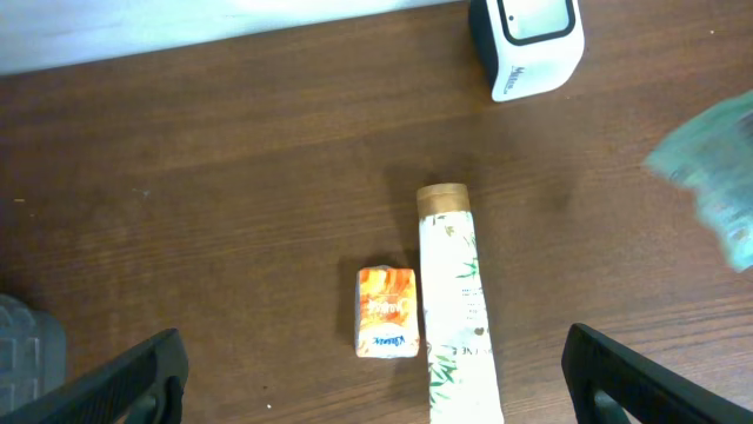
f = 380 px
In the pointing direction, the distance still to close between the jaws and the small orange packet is 18.0cm.
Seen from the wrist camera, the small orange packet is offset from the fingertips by 1.0cm right.
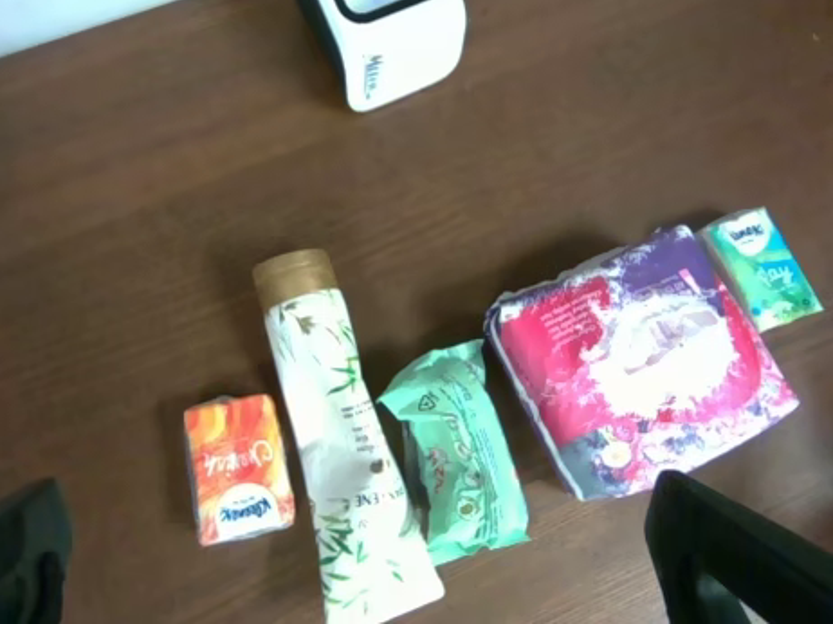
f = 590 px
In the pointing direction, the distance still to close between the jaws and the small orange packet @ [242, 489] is 17.8cm.
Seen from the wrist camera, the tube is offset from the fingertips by 1.0cm right.
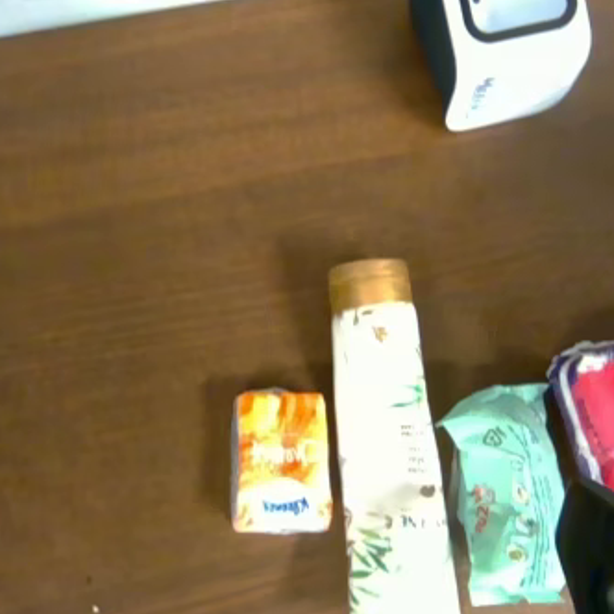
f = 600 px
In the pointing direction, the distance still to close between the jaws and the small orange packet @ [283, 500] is 18.0cm.
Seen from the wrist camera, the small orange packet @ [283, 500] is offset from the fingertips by 1.0cm right.
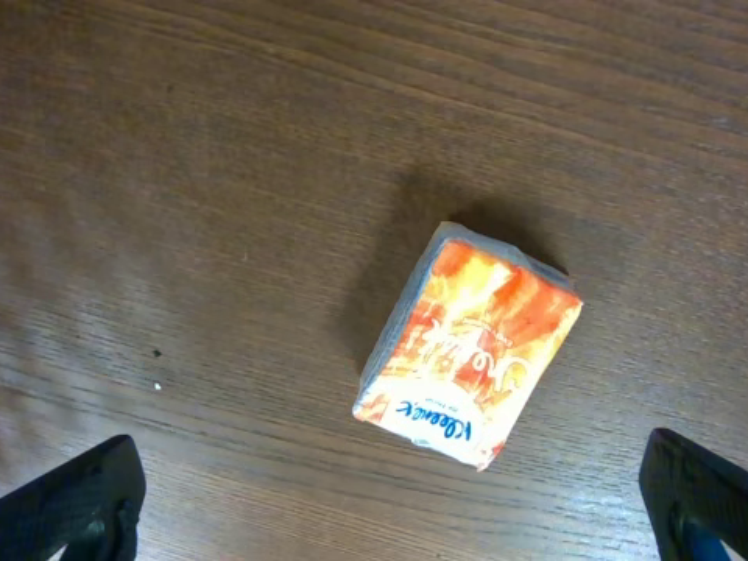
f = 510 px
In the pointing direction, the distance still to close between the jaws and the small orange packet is 7.4cm.
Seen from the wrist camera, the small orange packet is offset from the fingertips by 3.0cm right.
